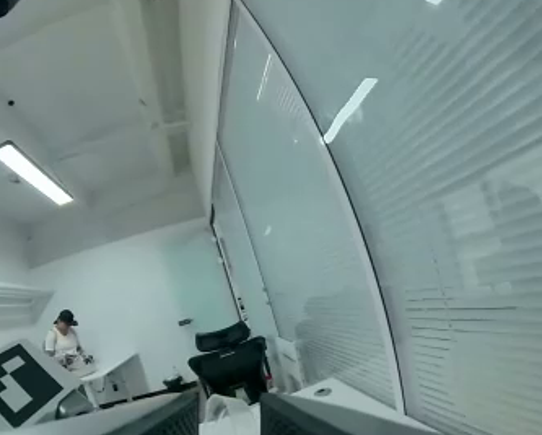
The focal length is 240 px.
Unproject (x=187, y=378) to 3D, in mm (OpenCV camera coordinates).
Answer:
(-1085, 2164, 2734)

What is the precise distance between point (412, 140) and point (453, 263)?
0.766ft

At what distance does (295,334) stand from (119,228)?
314.9cm

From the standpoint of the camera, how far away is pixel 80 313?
264.6 cm

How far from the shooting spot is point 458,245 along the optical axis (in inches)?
15.55

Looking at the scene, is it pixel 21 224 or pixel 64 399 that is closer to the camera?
pixel 64 399

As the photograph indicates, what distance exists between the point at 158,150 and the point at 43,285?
105.16 inches

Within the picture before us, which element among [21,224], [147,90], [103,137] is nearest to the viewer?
[147,90]

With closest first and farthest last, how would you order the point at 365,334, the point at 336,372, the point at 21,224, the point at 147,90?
the point at 365,334 → the point at 336,372 → the point at 147,90 → the point at 21,224

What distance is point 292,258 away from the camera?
1082 mm

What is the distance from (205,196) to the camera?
305.6 centimetres

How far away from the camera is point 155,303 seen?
298.8cm

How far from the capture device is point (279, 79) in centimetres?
83.2

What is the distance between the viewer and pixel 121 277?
2987 mm

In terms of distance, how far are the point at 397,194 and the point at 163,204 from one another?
3576 millimetres

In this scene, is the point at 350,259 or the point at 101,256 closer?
the point at 350,259

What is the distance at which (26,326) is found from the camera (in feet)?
7.308

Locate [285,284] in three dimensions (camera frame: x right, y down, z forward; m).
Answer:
(0.080, 0.337, 1.228)

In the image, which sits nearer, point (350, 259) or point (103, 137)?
point (350, 259)

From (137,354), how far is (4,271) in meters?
2.263

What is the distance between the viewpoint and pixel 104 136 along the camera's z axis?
8.221 ft

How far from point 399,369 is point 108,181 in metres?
3.984

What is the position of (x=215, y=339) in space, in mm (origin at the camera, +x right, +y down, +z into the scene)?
(-301, 682, 1241)
